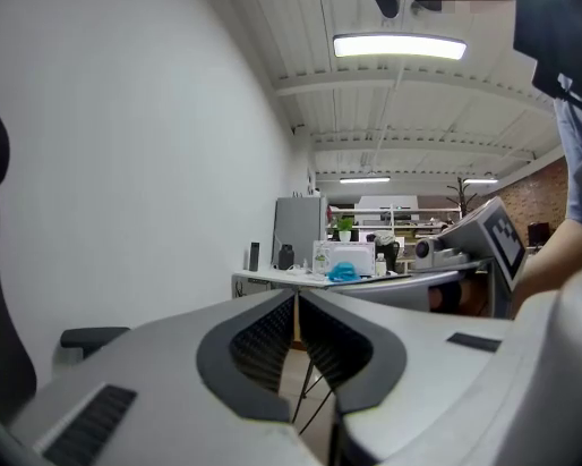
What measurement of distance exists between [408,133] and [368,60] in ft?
5.240

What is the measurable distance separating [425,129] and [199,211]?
331.0 cm

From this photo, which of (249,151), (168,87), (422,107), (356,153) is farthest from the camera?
(356,153)

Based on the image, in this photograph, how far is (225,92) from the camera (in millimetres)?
866

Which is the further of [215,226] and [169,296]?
[215,226]

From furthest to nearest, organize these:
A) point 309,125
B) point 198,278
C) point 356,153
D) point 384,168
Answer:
1. point 384,168
2. point 356,153
3. point 309,125
4. point 198,278

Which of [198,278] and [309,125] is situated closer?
[198,278]

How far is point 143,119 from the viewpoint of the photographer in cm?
45.2

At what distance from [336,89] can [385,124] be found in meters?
0.863

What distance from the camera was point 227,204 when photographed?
106.0 centimetres

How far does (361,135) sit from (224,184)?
257.3 cm

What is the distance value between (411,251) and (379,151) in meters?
2.418

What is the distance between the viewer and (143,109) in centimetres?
43.6

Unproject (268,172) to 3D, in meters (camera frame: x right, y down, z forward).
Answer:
(-0.222, -0.597, 1.620)

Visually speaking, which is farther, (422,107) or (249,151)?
(422,107)

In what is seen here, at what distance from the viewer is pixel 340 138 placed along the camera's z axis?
266.0 cm

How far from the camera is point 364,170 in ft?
12.251

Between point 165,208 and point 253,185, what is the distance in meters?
0.802

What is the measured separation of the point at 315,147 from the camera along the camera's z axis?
2839 millimetres

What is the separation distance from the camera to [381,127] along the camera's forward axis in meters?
2.169

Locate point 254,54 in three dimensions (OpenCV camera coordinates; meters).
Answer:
(-0.356, -1.637, 1.059)

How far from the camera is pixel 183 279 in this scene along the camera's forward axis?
765mm

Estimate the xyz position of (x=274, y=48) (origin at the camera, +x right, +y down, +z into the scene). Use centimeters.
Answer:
(-17.1, -180.3, 109.6)
